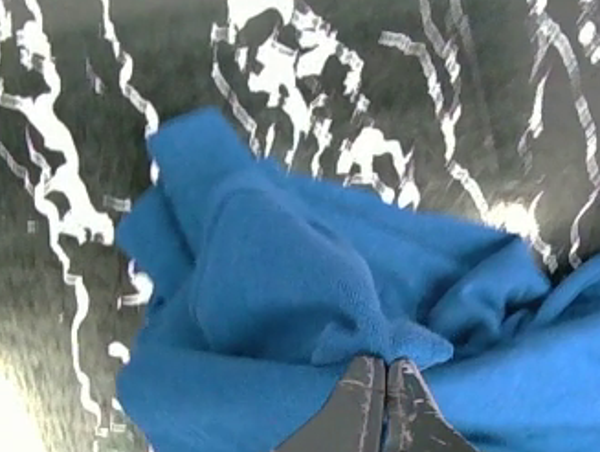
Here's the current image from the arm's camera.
Query: depth from camera for the spot at pixel column 292, row 135
Result: 33.0 centimetres.
Query: What's the spatial distance between the spot at pixel column 417, row 39 and the spot at pixel column 111, row 283?
Result: 17.9 centimetres.
Query: Would you say the spot at pixel column 145, row 131 or the spot at pixel column 259, row 432 is farther from the camera?
Result: The spot at pixel column 145, row 131.
Query: Could you check if the spot at pixel column 417, row 39 is closer to the camera than 20 centimetres?
Result: No.
Query: Checking: how far is the spot at pixel column 338, row 416 from my camera right now?
Result: 10.7 centimetres.
Query: How far is the spot at pixel column 217, row 429 from me, looking through this camera?
Result: 20.4 centimetres.
Query: I want to know how far the spot at pixel column 259, row 432 is from the spot at pixel column 217, row 429.
Result: 1.7 centimetres.
